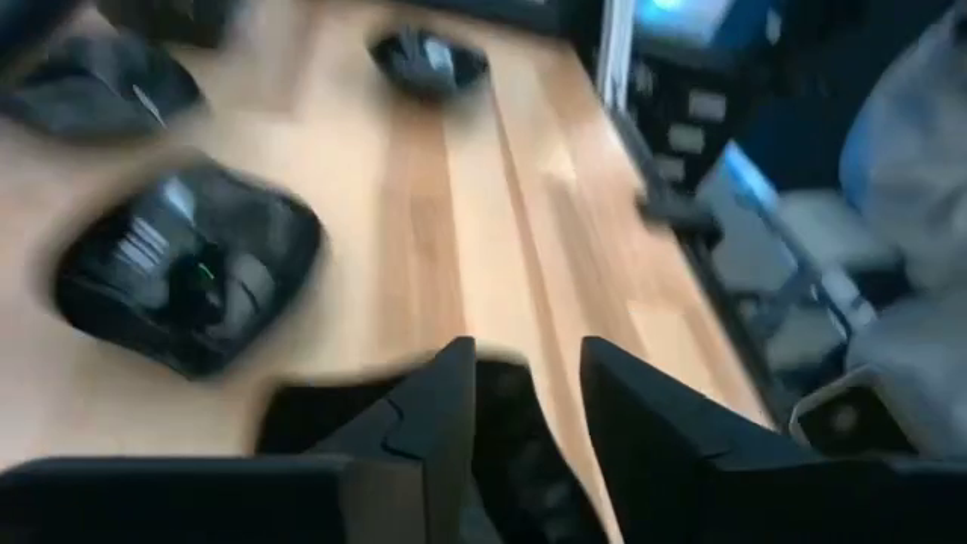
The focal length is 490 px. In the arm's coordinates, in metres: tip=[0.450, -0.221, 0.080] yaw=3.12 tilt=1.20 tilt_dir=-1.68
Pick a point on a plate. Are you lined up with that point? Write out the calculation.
Plate: pixel (511, 443)
Going straight down, the gripper lands at: (461, 511)
Offset right in the picture ≈ 0.016 m
Offset up in the picture ≈ 0.023 m
Picture right, in the arm's axes = (cos(yaw), sin(yaw)) = (cos(3.12), sin(3.12)) = (-1.000, 0.022)
Picture up, in the arm's axes = (-sin(yaw), cos(yaw)) = (-0.022, -1.000)
Move = offset right · picture right + offset up · picture up = 0.016 · (-1.000, 0.022) + 0.023 · (-0.022, -1.000) = (-0.017, -0.023) m
New position = tip + move = (0.450, -0.221) + (-0.017, -0.023) = (0.433, -0.244) m
Length of the move = √((-0.017)² + (-0.023)²) = 0.029 m
Lined up (within 0.02 m)? 0.029 ≥ 0.02, so no
